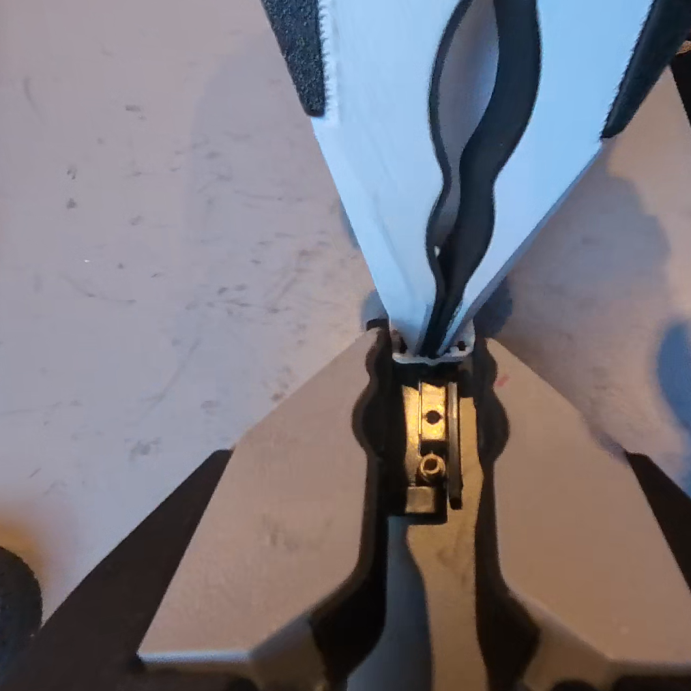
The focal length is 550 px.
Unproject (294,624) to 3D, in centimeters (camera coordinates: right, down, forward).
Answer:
(-0.6, 3.4, 6.6)

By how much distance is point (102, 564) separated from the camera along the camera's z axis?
78mm

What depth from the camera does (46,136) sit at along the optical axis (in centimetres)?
22.5

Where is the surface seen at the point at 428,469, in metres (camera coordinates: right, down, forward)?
(0.024, 0.034, 0.144)

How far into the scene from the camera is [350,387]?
0.111 metres

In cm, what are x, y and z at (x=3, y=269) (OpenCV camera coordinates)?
(-10.8, -2.2, 20.4)

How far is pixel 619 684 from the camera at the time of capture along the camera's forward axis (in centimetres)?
5.4

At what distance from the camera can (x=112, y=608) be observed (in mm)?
72

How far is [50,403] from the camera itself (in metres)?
0.181

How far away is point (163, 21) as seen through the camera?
0.238m

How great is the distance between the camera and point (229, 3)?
0.774ft

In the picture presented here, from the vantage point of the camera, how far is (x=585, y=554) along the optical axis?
0.226ft
